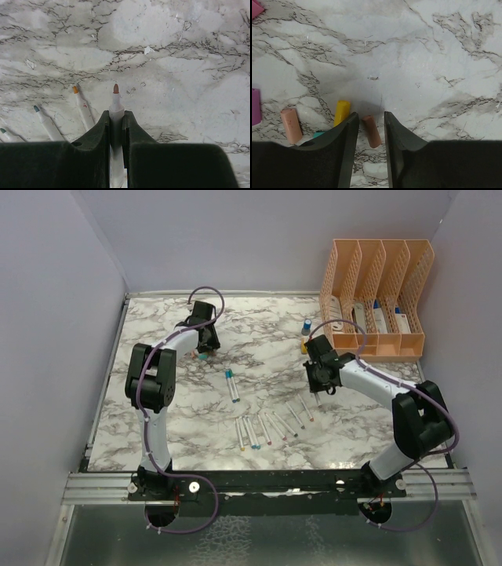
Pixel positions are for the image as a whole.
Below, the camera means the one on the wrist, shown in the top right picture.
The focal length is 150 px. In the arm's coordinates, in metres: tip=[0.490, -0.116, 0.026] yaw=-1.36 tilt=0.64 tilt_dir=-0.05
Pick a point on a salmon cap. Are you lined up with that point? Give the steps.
Salmon cap: pixel (372, 133)
Where the gripper would land if it went straight down: (370, 113)
Error right in the image ~ 0.002 m
Error up in the image ~ -0.020 m
Image right, in the arm's axes = (cos(yaw), sin(yaw)) = (cos(-1.36), sin(-1.36)) = (0.209, -0.978)
Image up, in the arm's axes = (-sin(yaw), cos(yaw)) = (0.978, 0.209)
Move = error right * image right + error up * image up = 0.002 * (0.209, -0.978) + (-0.020) * (0.978, 0.209) = (-0.019, -0.006) m
New position = tip + move = (0.490, -0.116) + (-0.019, -0.006) = (0.471, -0.122) m
Length of the move = sqrt((-0.019)**2 + (-0.006)**2) = 0.01992 m
Lined up (within 0.02 m)? 0.01992 < 0.02, so yes
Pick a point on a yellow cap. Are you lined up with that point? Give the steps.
Yellow cap: pixel (342, 112)
Where the gripper would land if it went straight down: (370, 113)
Error right in the image ~ -0.026 m
Error up in the image ~ 0.006 m
Image right, in the arm's axes = (cos(yaw), sin(yaw)) = (cos(-1.36), sin(-1.36)) = (0.209, -0.978)
Image up, in the arm's axes = (-sin(yaw), cos(yaw)) = (0.978, 0.209)
Move = error right * image right + error up * image up = -0.026 * (0.209, -0.978) + 0.006 * (0.978, 0.209) = (0.000, 0.027) m
New position = tip + move = (0.490, -0.116) + (0.000, 0.027) = (0.490, -0.089) m
Length of the move = sqrt(0.000**2 + 0.027**2) = 0.027 m
Lined up (within 0.02 m)? 0.027 >= 0.02, so no
